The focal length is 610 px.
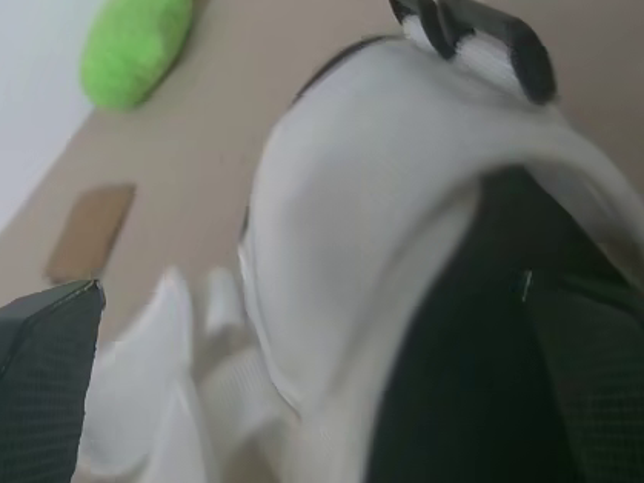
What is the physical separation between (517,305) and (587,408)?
0.021m

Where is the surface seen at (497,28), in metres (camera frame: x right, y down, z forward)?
(0.030, -0.037, 0.110)

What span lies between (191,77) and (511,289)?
32.6 cm

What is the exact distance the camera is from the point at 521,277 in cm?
10.5

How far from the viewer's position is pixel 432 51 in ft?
0.380

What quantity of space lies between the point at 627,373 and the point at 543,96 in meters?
0.051

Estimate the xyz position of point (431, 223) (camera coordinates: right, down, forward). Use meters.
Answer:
(0.018, -0.003, 0.105)

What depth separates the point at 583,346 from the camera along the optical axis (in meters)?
0.088

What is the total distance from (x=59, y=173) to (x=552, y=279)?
0.464 meters

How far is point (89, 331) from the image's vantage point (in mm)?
91

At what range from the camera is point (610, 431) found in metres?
0.082

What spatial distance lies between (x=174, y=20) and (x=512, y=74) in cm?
34.6

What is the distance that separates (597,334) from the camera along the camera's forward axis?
85mm

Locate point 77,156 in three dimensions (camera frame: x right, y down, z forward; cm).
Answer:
(-19.5, -6.8, 46.8)

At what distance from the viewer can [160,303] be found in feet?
0.771

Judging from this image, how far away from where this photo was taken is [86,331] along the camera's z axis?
9.0 cm

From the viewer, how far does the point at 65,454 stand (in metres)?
0.079
